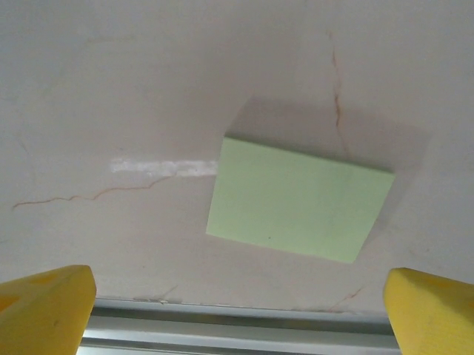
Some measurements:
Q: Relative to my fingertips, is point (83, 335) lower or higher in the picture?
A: Lower
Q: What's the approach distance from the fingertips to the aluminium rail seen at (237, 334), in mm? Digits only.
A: 48
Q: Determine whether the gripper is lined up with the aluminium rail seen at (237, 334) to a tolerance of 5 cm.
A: Nope
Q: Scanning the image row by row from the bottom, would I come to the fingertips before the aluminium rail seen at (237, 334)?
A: Nope
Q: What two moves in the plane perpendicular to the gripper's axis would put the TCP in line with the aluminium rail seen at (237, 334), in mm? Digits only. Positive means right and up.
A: -1, -96
